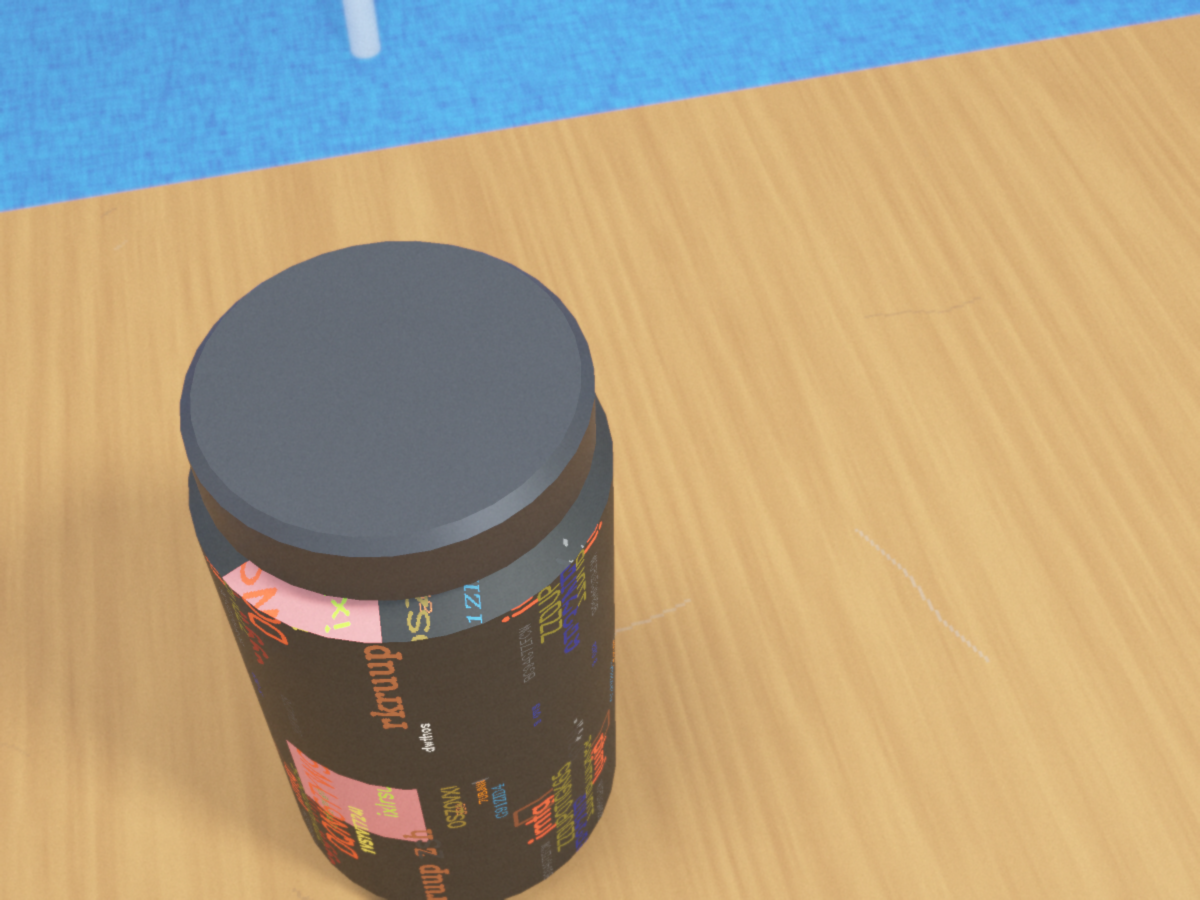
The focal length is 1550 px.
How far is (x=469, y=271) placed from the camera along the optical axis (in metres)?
0.243

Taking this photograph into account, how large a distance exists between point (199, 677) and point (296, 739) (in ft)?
0.290

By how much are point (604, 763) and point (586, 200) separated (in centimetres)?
18.9

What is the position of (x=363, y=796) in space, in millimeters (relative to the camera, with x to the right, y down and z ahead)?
(-41, 60, 268)

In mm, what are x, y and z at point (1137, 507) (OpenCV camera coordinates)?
(128, 14, 369)

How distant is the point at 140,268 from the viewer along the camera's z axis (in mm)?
423

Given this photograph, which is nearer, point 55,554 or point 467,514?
point 467,514

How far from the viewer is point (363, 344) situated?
0.767 feet

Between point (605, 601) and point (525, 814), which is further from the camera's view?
point (525, 814)

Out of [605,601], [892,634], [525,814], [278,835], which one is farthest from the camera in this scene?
[892,634]

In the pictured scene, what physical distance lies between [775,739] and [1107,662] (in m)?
0.077

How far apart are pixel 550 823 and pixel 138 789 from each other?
0.313 feet

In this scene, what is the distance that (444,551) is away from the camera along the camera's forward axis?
0.214 m

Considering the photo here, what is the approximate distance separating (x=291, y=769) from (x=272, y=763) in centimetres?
5.0

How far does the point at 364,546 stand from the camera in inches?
8.34

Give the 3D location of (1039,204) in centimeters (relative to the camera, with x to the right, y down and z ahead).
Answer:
(12.3, -6.9, 43.4)

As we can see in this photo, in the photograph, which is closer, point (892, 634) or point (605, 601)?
point (605, 601)

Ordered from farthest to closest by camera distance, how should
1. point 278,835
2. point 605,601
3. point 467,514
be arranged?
point 278,835, point 605,601, point 467,514

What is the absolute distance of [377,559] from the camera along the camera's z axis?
0.213 m

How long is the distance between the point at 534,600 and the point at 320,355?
0.049 metres

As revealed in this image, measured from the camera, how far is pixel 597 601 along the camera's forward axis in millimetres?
253

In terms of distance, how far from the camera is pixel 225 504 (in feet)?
0.713

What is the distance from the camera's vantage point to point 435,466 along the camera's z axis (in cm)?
21.9
